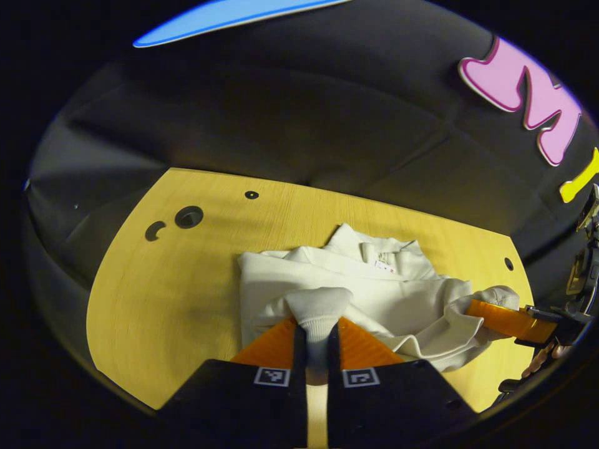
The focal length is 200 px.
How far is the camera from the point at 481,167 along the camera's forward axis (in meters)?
0.222

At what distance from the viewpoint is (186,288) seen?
10.16 inches

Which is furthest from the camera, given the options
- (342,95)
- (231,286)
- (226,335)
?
(231,286)

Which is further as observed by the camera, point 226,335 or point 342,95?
point 226,335

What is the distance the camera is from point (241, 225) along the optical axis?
1.129 feet

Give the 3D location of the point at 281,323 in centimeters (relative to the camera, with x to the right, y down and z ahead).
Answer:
(-1.3, 7.5, 11.8)

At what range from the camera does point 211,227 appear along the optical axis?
33.3 cm

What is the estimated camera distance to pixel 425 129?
198 mm

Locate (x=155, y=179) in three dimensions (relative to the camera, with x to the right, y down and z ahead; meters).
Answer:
(-0.335, -0.119, 0.363)

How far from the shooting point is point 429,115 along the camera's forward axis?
174 millimetres

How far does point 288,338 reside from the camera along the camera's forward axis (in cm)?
9.9

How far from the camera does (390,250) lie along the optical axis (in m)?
0.338

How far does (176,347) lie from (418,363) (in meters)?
0.295

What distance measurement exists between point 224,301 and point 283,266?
0.109 meters

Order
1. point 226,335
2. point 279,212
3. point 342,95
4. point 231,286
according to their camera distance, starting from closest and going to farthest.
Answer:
1. point 342,95
2. point 226,335
3. point 231,286
4. point 279,212

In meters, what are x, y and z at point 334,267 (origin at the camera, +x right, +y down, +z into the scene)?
(0.050, 0.071, 0.282)

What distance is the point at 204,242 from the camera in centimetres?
31.3

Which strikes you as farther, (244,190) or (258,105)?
(244,190)

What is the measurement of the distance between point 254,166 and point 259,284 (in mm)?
241

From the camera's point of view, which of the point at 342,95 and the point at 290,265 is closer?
the point at 342,95

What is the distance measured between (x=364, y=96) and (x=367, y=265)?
0.273 meters

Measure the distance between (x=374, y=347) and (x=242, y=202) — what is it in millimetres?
343

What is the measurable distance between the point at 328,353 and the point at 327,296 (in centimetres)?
5.2
